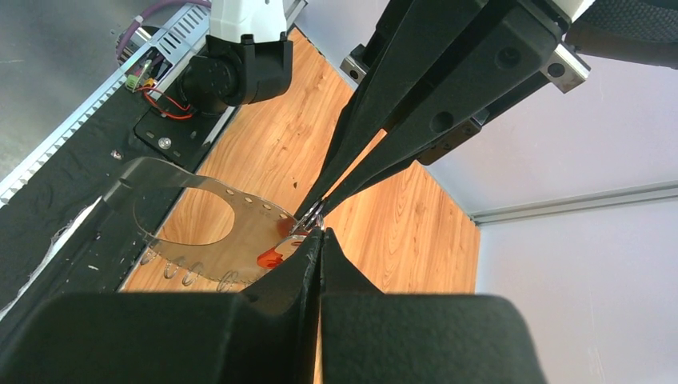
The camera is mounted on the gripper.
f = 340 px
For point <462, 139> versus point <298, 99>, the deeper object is point <298, 99>.
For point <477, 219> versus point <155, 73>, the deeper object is point <477, 219>.
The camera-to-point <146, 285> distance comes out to 36.3 centimetres.
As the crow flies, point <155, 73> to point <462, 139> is 38.5 centimetres.
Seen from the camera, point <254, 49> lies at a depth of 33.1 centimetres.
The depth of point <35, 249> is 30.5 centimetres.
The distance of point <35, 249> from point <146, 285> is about 10.1 centimetres.
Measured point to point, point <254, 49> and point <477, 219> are 82.3 centimetres apart.
